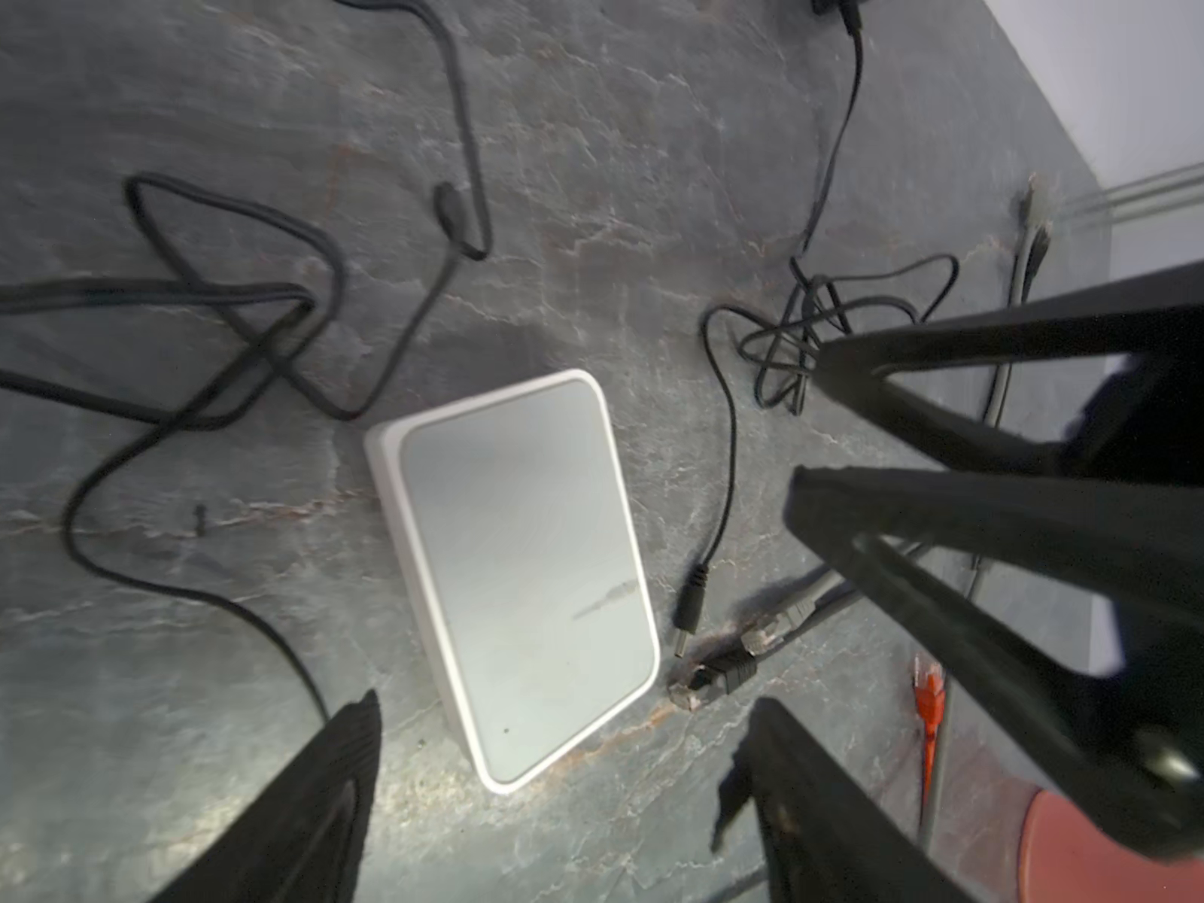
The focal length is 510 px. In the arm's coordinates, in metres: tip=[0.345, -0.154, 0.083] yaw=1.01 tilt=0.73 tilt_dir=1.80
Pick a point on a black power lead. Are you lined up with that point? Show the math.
Black power lead: at (188, 290)
Going straight down, the gripper lands at: (449, 655)
Offset right in the image ≈ -0.059 m
Offset up in the image ≈ 0.087 m
Image right, in the arm's axes = (cos(yaw), sin(yaw)) = (cos(1.01), sin(1.01)) = (0.532, 0.847)
Image up, in the arm's axes = (-sin(yaw), cos(yaw)) = (-0.847, 0.532)
Move = offset right × image right + offset up × image up = -0.059 × (0.532, 0.847) + 0.087 × (-0.847, 0.532) = (-0.105, -0.004) m
Target = tip + move = (0.345, -0.154) + (-0.105, -0.004) = (0.240, -0.158) m
Distance to move = √((-0.105)² + (-0.004)²) = 0.105 m
Lined up (within 0.02 m)? 0.105 ≥ 0.02, so no
